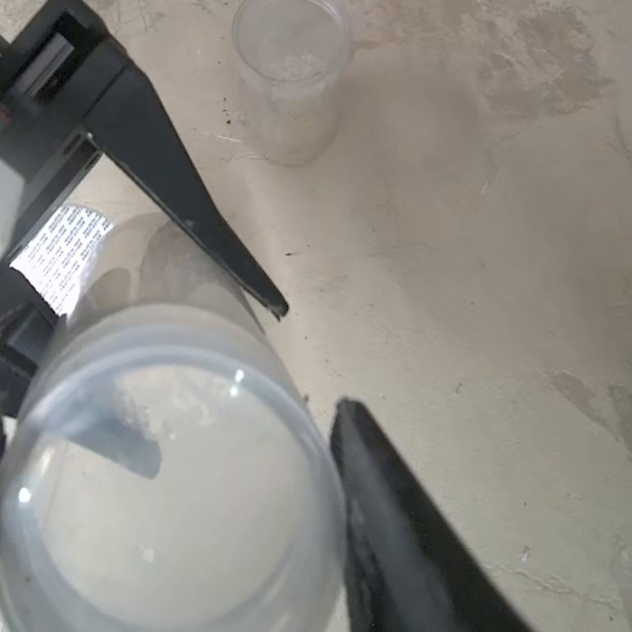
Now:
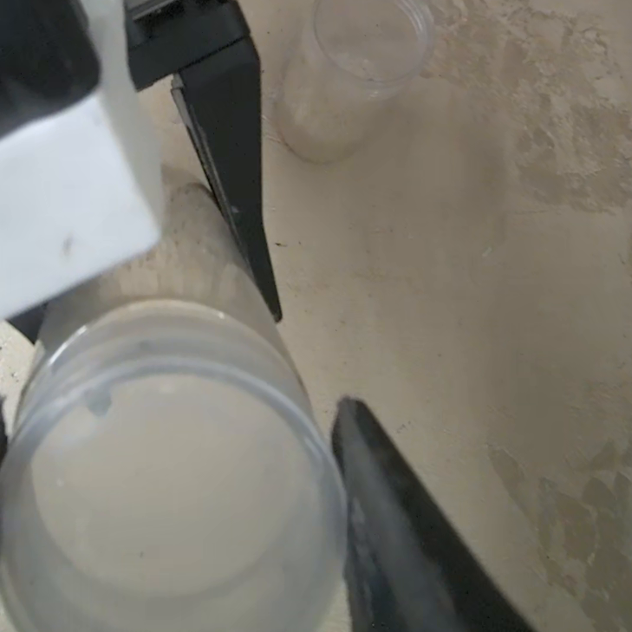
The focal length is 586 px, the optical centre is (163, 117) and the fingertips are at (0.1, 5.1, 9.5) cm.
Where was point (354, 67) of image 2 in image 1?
[299, 66]
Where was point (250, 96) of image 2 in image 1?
[156, 118]
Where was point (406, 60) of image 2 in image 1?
[334, 44]
